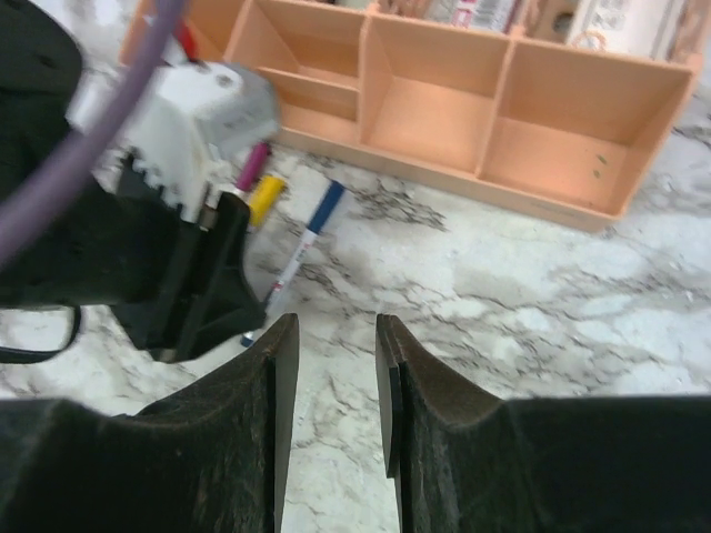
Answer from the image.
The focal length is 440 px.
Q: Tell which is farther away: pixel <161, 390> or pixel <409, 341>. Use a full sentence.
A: Checking pixel <161, 390> against pixel <409, 341>, the farther from the camera turns out to be pixel <161, 390>.
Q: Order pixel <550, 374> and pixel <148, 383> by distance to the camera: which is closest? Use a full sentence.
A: In this photo, of pixel <550, 374> and pixel <148, 383>, the one closer to the camera is pixel <550, 374>.
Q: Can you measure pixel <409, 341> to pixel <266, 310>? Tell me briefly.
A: Pixel <409, 341> and pixel <266, 310> sit about 227 millimeters from each other.
